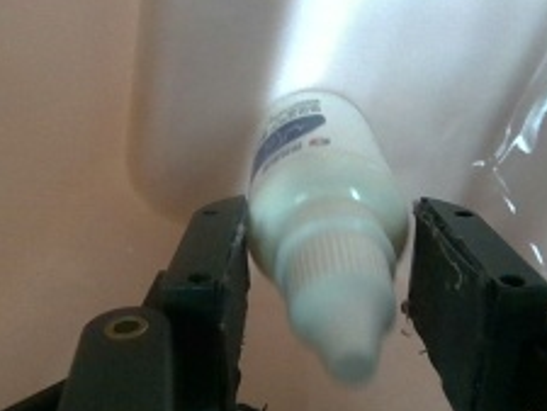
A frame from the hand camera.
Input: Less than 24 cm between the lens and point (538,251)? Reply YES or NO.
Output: YES.
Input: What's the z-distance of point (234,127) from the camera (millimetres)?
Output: About 139 mm.
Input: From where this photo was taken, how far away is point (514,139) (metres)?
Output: About 0.133 m.
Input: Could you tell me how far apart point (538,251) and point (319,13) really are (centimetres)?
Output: About 8.9 cm.
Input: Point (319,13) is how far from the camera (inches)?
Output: About 4.9 in.
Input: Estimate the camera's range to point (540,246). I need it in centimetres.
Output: About 14.6 cm.
